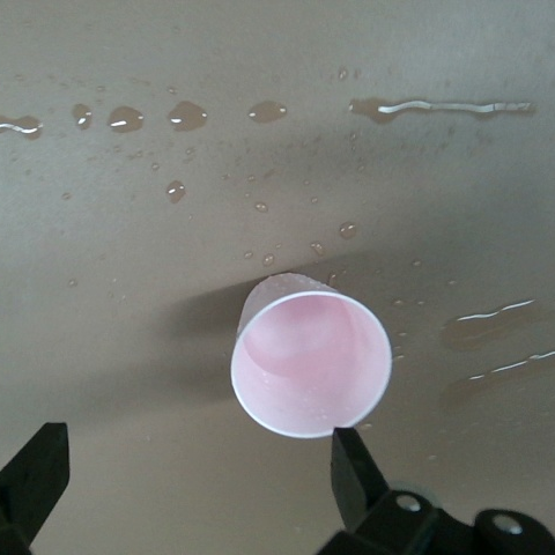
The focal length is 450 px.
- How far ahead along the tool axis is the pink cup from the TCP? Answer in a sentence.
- The approach depth from the fingertips to the pink cup is about 12.3 cm.
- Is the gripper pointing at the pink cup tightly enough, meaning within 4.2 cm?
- No
